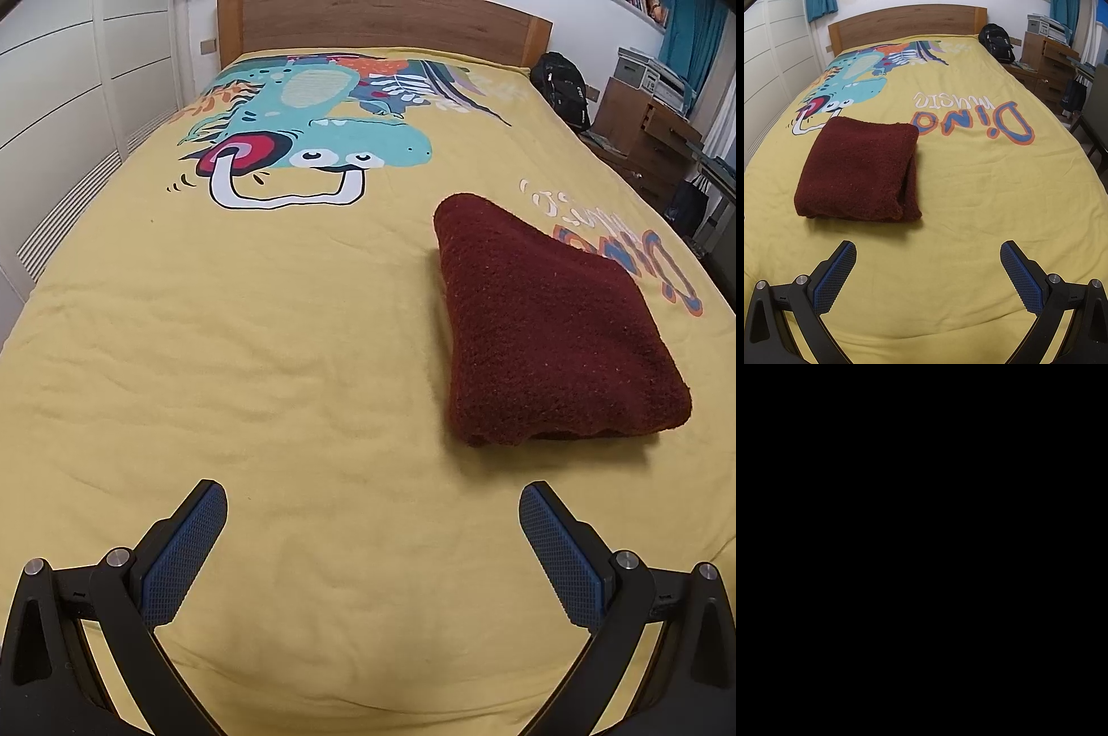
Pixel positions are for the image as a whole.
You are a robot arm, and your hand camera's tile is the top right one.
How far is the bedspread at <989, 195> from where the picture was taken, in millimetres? approximately 315 millimetres
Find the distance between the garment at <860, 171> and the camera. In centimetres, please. approximately 28.5 centimetres
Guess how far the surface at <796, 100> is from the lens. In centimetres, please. approximately 80.5 centimetres
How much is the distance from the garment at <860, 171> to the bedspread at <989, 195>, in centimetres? approximately 24.0 centimetres
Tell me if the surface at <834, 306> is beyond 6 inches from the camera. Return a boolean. true
